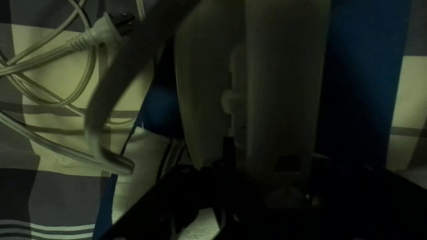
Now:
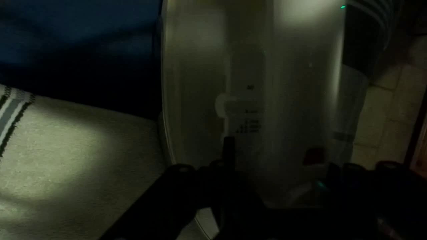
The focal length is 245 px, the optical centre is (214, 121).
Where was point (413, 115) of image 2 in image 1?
out of view
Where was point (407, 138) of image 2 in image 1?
out of view
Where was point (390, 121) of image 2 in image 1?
out of view
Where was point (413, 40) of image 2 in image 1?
out of view
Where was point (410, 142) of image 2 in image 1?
out of view
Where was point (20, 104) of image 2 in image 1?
[179, 148]
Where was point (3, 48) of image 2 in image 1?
[163, 110]
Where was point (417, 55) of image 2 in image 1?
out of view
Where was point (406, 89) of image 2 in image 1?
out of view
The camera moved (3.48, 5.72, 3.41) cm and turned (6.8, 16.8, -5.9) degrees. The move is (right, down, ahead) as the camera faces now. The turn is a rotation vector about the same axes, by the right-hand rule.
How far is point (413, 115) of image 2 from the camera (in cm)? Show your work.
Same point in image 1: out of view, so can't triangulate
Depth ≈ 135.0 cm
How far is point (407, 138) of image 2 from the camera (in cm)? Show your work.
Same point in image 1: out of view, so can't triangulate
Depth ≈ 136.7 cm
